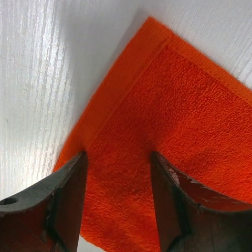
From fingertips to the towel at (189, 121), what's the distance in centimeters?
5 cm.
